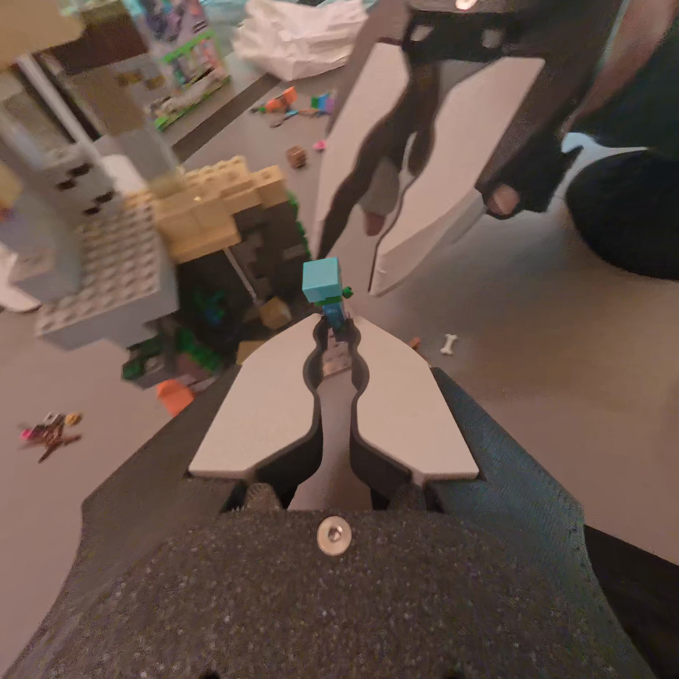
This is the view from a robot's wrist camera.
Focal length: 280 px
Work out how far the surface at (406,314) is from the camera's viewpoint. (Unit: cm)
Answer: 20.6 cm
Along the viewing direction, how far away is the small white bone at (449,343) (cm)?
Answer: 18.6 cm
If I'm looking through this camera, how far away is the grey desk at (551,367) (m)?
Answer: 0.173 m
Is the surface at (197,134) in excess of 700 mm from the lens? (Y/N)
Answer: N
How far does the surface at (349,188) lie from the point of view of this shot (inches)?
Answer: 5.3 in
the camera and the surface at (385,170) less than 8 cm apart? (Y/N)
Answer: N
